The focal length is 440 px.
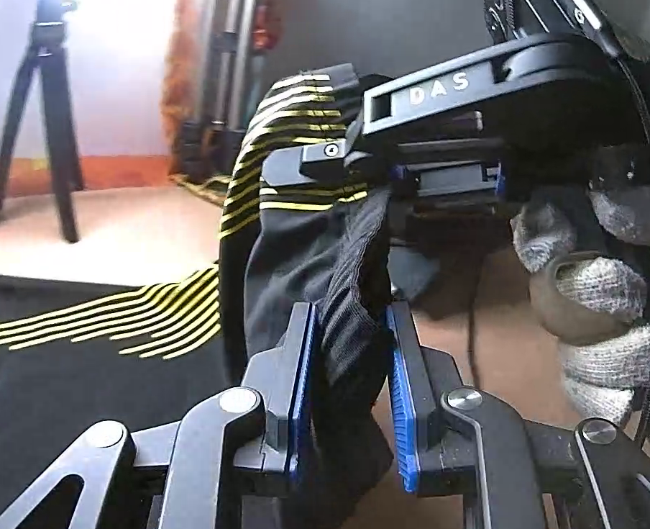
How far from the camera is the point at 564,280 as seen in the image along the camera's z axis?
0.13m

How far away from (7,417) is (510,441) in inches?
10.21

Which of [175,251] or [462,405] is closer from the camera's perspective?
[462,405]

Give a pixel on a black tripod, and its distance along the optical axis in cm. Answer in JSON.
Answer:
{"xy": [59, 112], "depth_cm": 28.2}

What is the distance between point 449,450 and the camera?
0.07 m

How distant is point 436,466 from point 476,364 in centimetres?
31.9

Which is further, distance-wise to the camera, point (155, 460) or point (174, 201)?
point (174, 201)

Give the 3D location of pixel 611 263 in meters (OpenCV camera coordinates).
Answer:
(0.093, 0.002, 0.123)

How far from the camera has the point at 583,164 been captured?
4.79 inches

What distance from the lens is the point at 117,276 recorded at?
323 mm

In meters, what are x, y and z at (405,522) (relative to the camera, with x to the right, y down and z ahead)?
(0.045, 0.160, 0.235)

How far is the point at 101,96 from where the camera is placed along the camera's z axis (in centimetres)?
39.7

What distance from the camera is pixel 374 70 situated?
0.56 m

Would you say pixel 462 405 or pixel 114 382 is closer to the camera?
pixel 462 405

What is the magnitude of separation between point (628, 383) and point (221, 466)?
129mm

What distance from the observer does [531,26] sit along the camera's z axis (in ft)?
0.44

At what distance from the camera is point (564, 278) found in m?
0.13

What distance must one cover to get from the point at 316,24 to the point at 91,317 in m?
0.41
